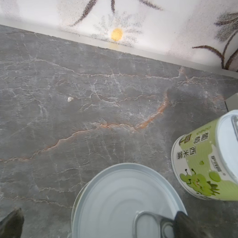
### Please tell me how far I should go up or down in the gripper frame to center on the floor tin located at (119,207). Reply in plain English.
Moving 0.4 cm up aligns it.

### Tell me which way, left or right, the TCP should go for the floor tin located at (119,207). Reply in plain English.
right

